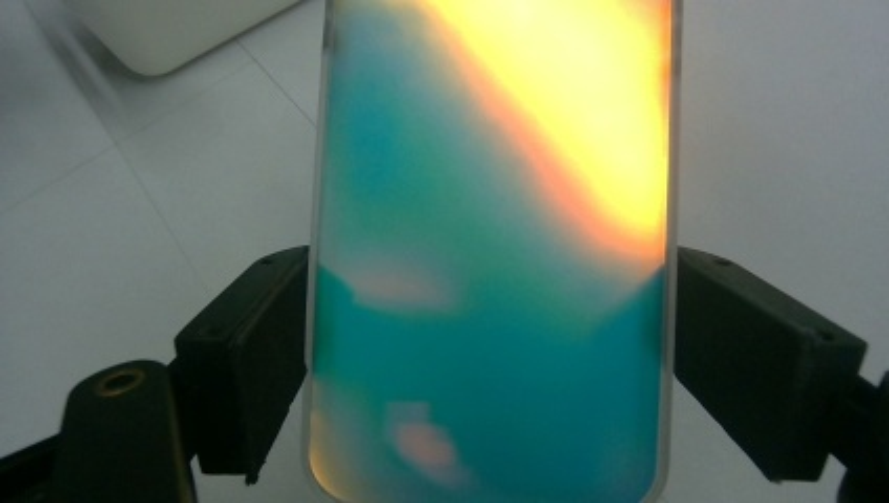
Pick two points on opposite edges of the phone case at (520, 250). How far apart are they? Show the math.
True span ≈ 6.5 cm
Edges: (313, 248), (672, 253)
Span in pixels = √((672 - 313)² + (253 - 248)²) = 359 px
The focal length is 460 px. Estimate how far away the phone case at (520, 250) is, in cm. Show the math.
Distance from the camera = focal length × true span / span in pixels = 460 × 6.5 / 359 = 8.3 cm
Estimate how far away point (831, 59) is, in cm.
23.9
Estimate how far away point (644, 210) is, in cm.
8.1
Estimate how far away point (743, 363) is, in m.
0.071
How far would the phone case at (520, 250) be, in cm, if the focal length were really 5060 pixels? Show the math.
Distance from the camera = focal length × true span / span in pixels = 5060 × 6.5 / 359 = 91.6 cm
